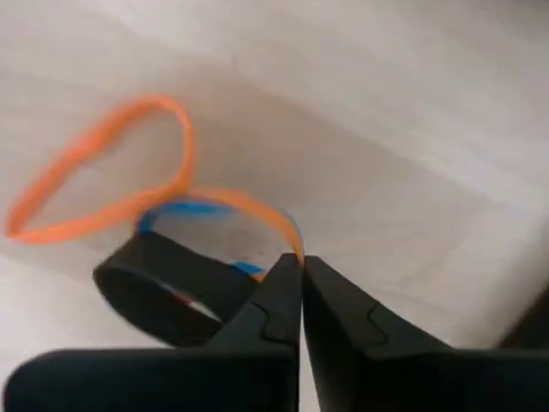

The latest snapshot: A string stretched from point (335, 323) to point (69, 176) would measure 10.6 cm.
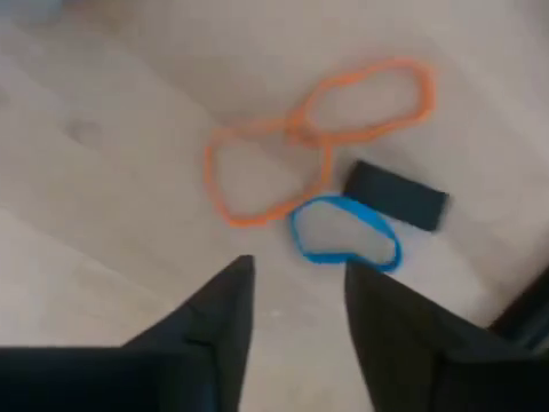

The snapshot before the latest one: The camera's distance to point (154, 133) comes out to 12.4 cm.
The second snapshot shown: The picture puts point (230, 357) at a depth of 6.8 cm.
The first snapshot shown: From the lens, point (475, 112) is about 12.5 cm away.
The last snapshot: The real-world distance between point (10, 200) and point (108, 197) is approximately 4.3 cm.
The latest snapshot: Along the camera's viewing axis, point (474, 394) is 5.1 cm out.
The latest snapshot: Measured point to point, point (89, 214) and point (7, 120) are 5.3 cm apart.
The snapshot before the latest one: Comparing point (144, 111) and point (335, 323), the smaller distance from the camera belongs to point (335, 323).
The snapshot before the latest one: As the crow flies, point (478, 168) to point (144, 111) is 11.7 cm.
